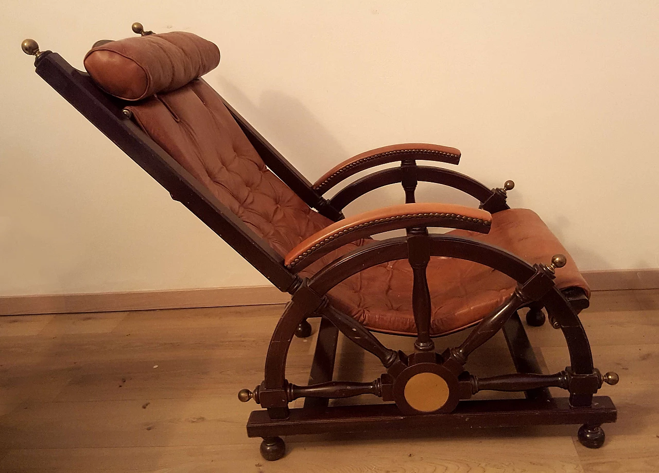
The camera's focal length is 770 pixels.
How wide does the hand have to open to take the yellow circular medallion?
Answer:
0.10 m
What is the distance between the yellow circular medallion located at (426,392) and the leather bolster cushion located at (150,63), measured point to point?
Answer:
0.99 m
